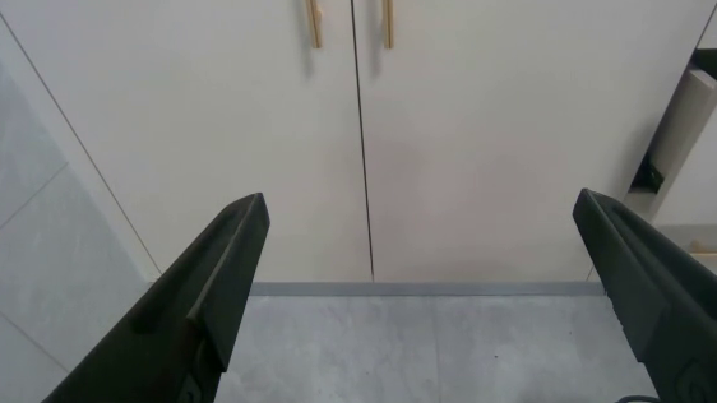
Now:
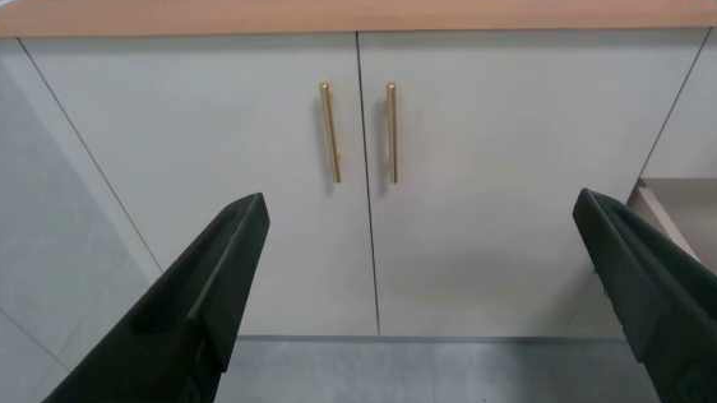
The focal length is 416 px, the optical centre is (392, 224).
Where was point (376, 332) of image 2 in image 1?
[370, 278]
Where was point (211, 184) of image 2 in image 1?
[162, 60]
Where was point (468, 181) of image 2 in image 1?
[481, 53]
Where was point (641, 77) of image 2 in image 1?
out of view
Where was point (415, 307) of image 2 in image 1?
[415, 242]
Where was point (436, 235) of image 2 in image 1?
[441, 136]
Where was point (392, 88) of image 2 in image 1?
out of view
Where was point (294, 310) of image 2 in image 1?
[273, 246]
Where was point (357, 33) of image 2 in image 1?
out of view
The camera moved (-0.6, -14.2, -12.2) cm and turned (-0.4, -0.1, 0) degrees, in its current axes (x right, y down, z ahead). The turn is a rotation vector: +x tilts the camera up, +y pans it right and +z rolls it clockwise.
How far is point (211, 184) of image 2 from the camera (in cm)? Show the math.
In image 1: (162, 60)
Lens distortion: small
Corrected for the turn = (162, 60) rotated by (0.4, 0.1, 0) degrees = (162, 57)
Disparity in y = 57 − 184 = -127 px
Pixels from centre = 57 − 224 = -167 px
Depth = (focal length × move down − pixels from centre × move ahead) / disparity = (416 × (-14.2) − (-167) × (-12.2)) / (-127) = (-5907.2 − 2037.4) / (-127) = -7944.6 / (-127) = 62.6 cm
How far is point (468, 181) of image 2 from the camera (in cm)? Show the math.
In image 1: (481, 53)
Lens distortion: small
Corrected for the turn = (481, 53) rotated by (0.4, 0.1, 0) degrees = (482, 50)
Disparity in y = 50 − 181 = -131 px
Pixels from centre = 50 − 224 = -174 px
Depth = (focal length × move down − pixels from centre × move ahead) / disparity = (416 × (-14.2) − (-174) × (-12.2)) / (-131) = (-5907.2 − 2122.8) / (-131) = -8030 / (-131) = 61.3 cm
